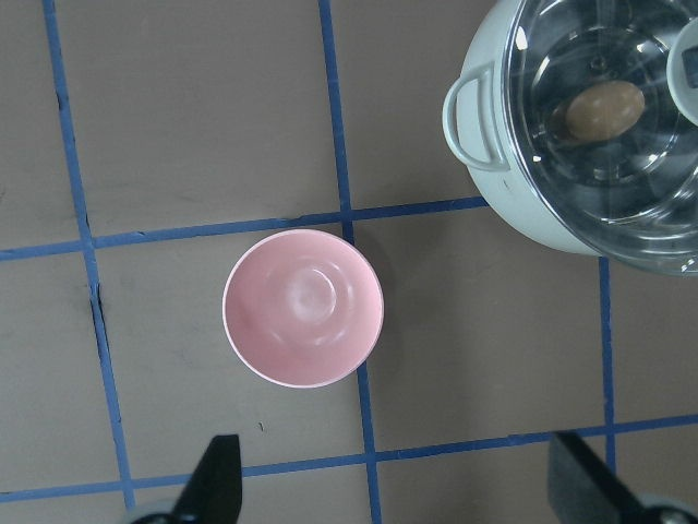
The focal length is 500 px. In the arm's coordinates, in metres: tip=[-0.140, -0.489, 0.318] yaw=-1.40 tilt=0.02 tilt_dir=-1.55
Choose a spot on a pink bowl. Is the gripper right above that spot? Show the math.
Pink bowl: pixel (301, 297)
Spot straight below the gripper: (359, 294)
Error right in the picture ≈ -0.053 m
Error up in the picture ≈ -0.006 m
Picture right, in the arm's axes = (cos(yaw), sin(yaw)) = (cos(-1.40), sin(-1.40)) = (0.170, -0.985)
Picture up, in the arm's axes = (-sin(yaw), cos(yaw)) = (0.985, 0.170)
Move = error right · picture right + error up · picture up = -0.053 · (0.170, -0.985) + (-0.006) · (0.985, 0.170) = (-0.015, 0.051) m
Target = tip + move = (-0.140, -0.489) + (-0.015, 0.051) = (-0.155, -0.438) m
Distance to move = √((-0.015)² + 0.051²) = 0.053 m
Lined up (within 0.02 m)? 0.053 ≥ 0.02, so no
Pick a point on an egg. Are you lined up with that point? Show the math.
Egg: pixel (606, 108)
Spot straight below the gripper: (359, 294)
Error right in the picture ≈ 0.191 m
Error up in the picture ≈ 0.149 m
Picture right, in the arm's axes = (cos(yaw), sin(yaw)) = (cos(-1.40), sin(-1.40)) = (0.170, -0.985)
Picture up, in the arm's axes = (-sin(yaw), cos(yaw)) = (0.985, 0.170)
Move = error right · picture right + error up · picture up = 0.191 · (0.170, -0.985) + 0.149 · (0.985, 0.170) = (0.179, -0.163) m
Target = tip + move = (-0.140, -0.489) + (0.179, -0.163) = (0.039, -0.652) m
Distance to move = √(0.179² + (-0.163)²) = 0.242 m
Lined up (within 0.02 m)? 0.242 ≥ 0.02, so no
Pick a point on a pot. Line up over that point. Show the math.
Pot: pixel (570, 115)
Spot straight below the gripper: (359, 294)
Error right in the picture ≈ 0.171 m
Error up in the picture ≈ 0.147 m
Picture right, in the arm's axes = (cos(yaw), sin(yaw)) = (cos(-1.40), sin(-1.40)) = (0.170, -0.985)
Picture up, in the arm's axes = (-sin(yaw), cos(yaw)) = (0.985, 0.170)
Move = error right · picture right + error up · picture up = 0.171 · (0.170, -0.985) + 0.147 · (0.985, 0.170) = (0.174, -0.143) m
Target = tip + move = (-0.140, -0.489) + (0.174, -0.143) = (0.034, -0.632) m
Distance to move = √(0.174² + (-0.143)²) = 0.225 m
Lined up before the move (within 0.02 m)? 0.225 ≥ 0.02, so no
